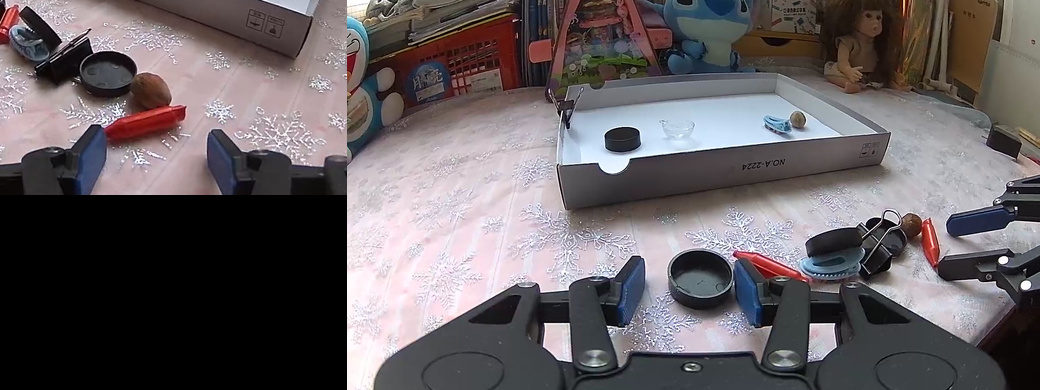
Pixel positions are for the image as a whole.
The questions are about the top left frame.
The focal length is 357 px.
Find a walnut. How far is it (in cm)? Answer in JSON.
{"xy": [150, 90], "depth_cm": 18.7}
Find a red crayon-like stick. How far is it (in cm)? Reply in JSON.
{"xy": [147, 122], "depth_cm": 17.3}
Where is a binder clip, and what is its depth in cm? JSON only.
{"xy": [63, 59], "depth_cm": 19.9}
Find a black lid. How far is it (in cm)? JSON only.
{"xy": [108, 74], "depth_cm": 20.5}
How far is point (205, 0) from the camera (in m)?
0.254
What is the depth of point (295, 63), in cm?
23.8
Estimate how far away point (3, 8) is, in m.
0.247
